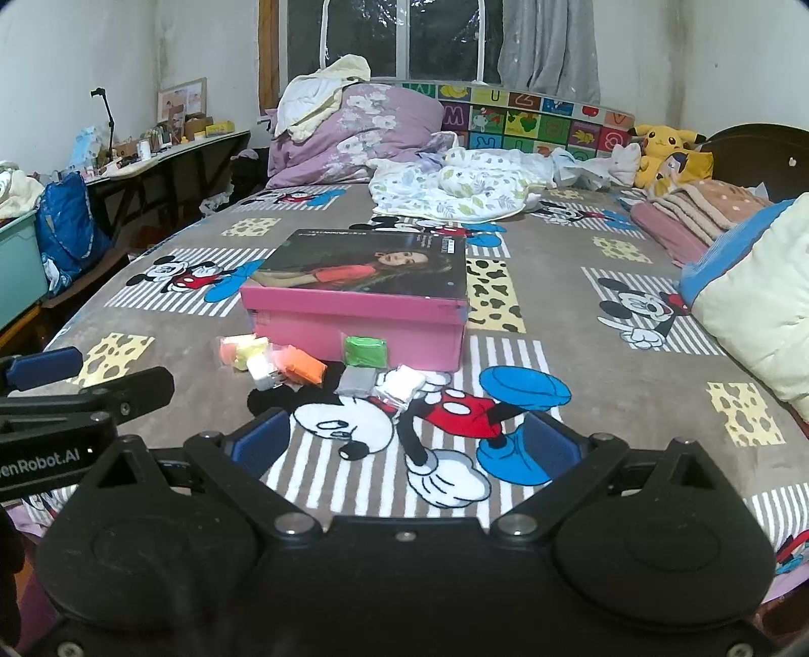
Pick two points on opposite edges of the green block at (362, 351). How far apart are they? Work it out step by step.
Physical span ≈ 5.4 cm
Opposite edges: (344, 350), (387, 354)
Span in pixels = √((387 − 344)² + (354 − 350)²) = 43 px
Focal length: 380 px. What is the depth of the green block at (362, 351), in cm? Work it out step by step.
Distance = focal length × physical span / span in pixels = 380 × 5.4 / 43 = 47.7 cm
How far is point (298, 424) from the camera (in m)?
0.402
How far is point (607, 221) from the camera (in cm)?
106.1
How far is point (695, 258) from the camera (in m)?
0.768
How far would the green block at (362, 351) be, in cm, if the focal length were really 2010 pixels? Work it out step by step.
Distance = focal length × physical span / span in pixels = 2010 × 5.4 / 43 = 252.4 cm
